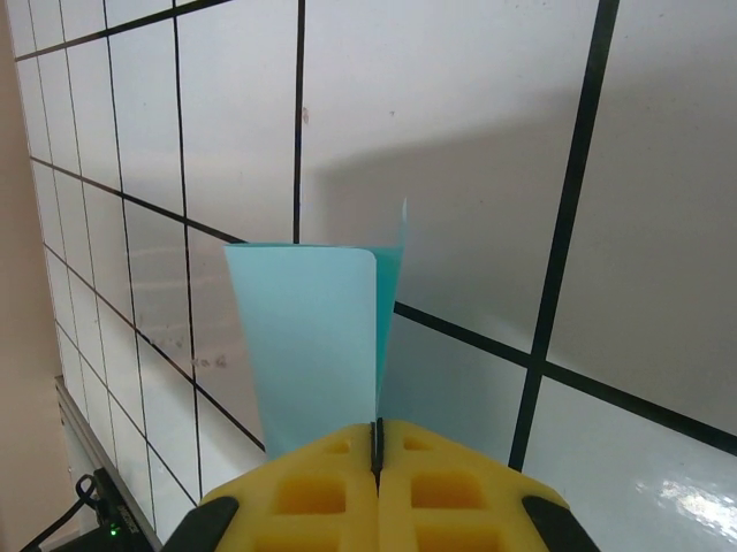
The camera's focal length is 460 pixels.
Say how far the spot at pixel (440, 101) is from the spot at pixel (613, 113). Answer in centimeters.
Approx. 4.3 cm.
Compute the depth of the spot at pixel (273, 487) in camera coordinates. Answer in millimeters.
Approx. 67 mm.
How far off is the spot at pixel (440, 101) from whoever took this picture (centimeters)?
Approx. 11.9 cm.
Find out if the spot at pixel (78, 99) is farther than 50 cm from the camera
Nope.
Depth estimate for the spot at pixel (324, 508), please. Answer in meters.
Approx. 0.073 m.
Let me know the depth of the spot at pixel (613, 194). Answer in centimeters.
Approx. 9.3 cm.
